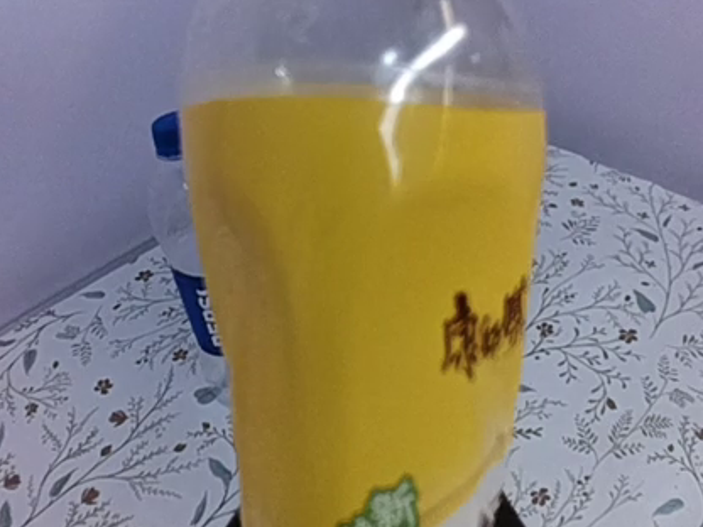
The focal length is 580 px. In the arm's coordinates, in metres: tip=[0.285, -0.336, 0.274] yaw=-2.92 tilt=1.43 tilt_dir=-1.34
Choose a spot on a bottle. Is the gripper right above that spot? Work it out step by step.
Bottle: at (365, 117)
Where the gripper would land: (374, 493)
Error right in the picture ≈ 0.001 m
Error up in the picture ≈ -0.007 m, ignoring height (the point only appears above the landing spot because of the viewpoint)
Picture right, in the arm's axes = (cos(yaw), sin(yaw)) = (cos(-2.92), sin(-2.92)) = (-0.976, -0.220)
Picture up, in the arm's axes = (-sin(yaw), cos(yaw)) = (0.220, -0.976)
Move = error right × picture right + error up × picture up = 0.001 × (-0.976, -0.220) + (-0.007) × (0.220, -0.976) = (-0.003, 0.007) m
New position = tip + move = (0.285, -0.336) + (-0.003, 0.007) = (0.282, -0.329) m
Length of the move = √((-0.003)² + 0.007²) = 0.008 m
Lined up (within 0.02 m)? 0.008 < 0.02, so yes
